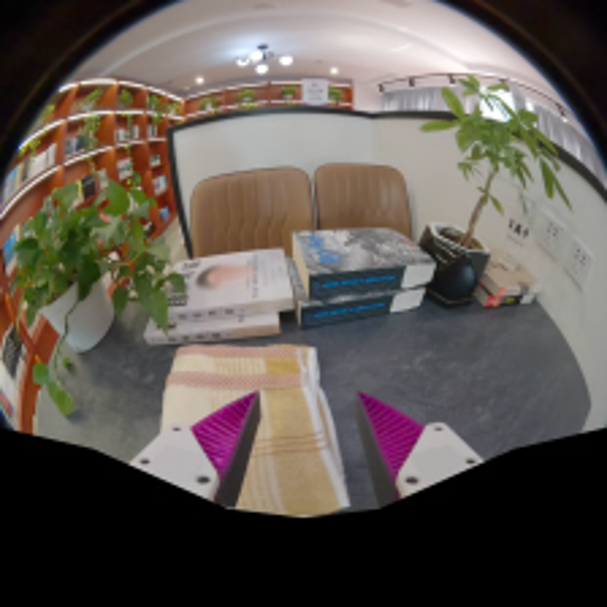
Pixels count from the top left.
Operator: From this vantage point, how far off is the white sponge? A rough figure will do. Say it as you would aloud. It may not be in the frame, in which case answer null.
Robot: null
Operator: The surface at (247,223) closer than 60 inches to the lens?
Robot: Yes.
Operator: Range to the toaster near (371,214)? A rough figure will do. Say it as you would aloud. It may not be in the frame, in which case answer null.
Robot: null
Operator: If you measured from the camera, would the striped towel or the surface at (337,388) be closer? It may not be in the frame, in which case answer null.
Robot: The striped towel.
